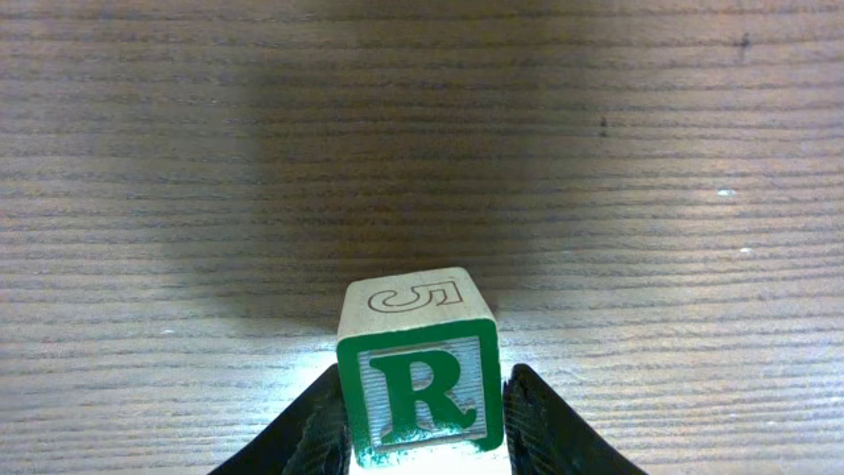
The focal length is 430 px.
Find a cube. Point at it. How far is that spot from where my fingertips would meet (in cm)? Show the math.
Where the fingertips would meet: pixel (421, 389), depth ≈ 9.5 cm
Cube: pixel (417, 335), depth ≈ 7.9 cm
Ahead = object depth - fingertip depth = 7.9 - 9.5 = -1.6 cm
Right of the fingertips ≈ -0.1 cm
Down from the fingertips ≈ -1.6 cm
Straight-line distance = √(ahead² + right² + down²) = √((-1.6)² + (-0.1)² + (-1.6)²) = 2.3 cm
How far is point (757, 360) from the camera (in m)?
0.124
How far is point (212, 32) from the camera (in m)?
0.090
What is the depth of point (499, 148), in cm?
10.2
